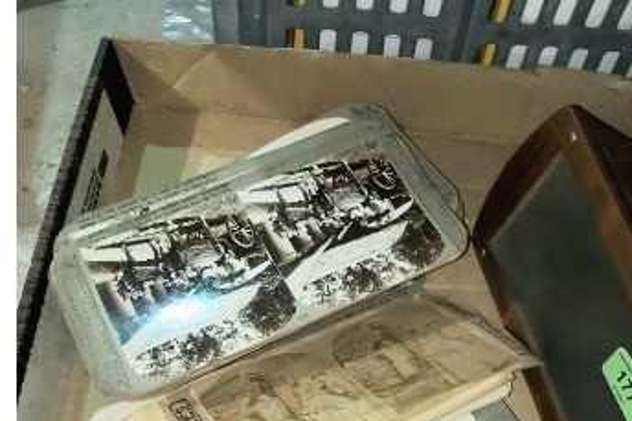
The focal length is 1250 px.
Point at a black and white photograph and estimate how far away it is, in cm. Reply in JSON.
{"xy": [261, 260], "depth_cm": 58.4}
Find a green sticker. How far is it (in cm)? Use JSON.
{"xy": [631, 392], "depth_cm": 55.3}
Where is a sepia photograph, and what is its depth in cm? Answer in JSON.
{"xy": [348, 386], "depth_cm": 57.4}
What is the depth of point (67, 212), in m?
0.601
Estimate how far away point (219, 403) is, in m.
0.567
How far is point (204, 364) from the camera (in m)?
0.560
